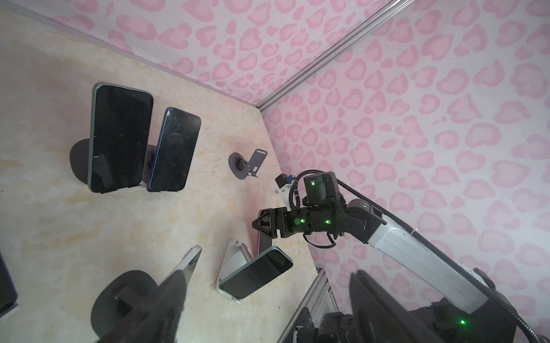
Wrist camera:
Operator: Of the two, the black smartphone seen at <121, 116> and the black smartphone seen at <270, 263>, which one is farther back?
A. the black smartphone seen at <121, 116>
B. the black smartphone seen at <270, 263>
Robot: B.
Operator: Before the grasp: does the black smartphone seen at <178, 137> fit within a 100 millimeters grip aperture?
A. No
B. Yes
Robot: B.
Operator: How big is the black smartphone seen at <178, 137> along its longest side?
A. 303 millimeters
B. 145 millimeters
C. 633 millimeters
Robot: B.
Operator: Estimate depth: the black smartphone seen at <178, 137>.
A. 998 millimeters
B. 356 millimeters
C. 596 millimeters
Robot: B.
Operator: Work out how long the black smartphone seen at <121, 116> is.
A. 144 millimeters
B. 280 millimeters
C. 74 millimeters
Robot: A.
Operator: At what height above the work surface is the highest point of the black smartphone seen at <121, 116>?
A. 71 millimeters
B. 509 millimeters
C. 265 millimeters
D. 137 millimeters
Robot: D.
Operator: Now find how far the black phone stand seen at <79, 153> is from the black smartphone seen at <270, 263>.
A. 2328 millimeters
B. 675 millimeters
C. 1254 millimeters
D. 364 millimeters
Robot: D.
